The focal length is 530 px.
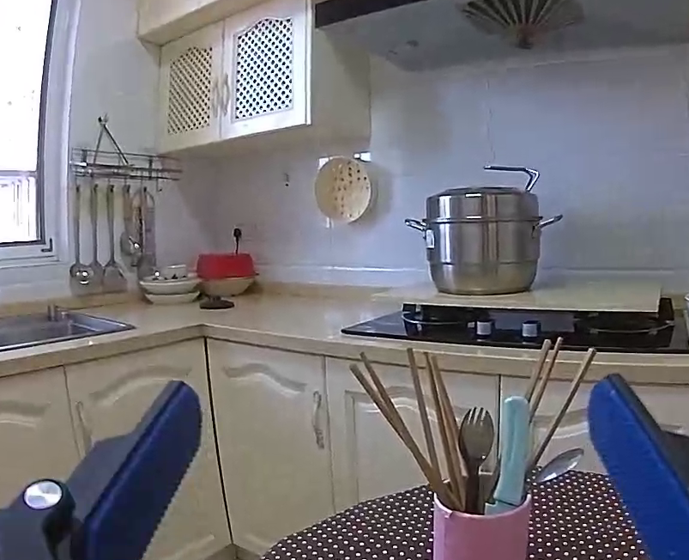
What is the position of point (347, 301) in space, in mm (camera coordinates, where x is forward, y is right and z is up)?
(1685, 8, -67)

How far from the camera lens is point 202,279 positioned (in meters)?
1.89

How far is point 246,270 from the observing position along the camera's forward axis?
6.476ft

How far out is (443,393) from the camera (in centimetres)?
46.9

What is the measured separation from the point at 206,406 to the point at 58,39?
1.36 m

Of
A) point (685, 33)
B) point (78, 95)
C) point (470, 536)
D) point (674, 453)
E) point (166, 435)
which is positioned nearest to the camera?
point (674, 453)

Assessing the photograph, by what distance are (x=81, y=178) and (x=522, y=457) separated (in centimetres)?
170.6

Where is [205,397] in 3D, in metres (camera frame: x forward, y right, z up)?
(1.415, -0.389, -0.328)

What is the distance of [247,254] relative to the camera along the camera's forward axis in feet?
6.58

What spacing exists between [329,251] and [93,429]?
104.1cm

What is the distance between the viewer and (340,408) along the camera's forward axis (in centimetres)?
118.1

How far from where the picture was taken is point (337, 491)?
4.011 ft

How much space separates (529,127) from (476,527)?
130.0cm

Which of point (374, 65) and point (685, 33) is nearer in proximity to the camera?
point (685, 33)

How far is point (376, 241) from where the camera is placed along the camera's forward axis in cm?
176.2

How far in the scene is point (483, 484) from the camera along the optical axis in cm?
42.5

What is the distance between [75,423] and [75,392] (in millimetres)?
73

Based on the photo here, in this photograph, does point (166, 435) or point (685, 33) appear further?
point (685, 33)

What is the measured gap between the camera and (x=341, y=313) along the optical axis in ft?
4.92

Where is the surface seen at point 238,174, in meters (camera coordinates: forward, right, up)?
(2.085, -0.436, 0.420)

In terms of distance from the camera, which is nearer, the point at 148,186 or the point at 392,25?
the point at 392,25

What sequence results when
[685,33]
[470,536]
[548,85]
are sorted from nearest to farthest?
[470,536]
[685,33]
[548,85]

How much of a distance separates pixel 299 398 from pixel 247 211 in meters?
1.04
